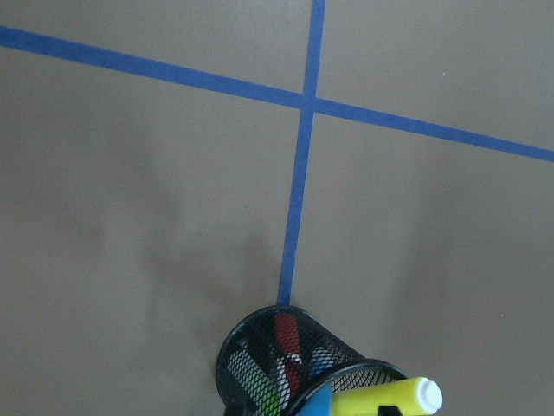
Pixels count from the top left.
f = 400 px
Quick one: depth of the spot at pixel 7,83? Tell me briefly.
Looks like 200 mm.
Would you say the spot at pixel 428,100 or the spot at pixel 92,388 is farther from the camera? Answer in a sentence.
It's the spot at pixel 428,100.
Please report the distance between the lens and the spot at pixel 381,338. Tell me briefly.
313 mm.
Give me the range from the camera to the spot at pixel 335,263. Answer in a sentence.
That's 289 mm.
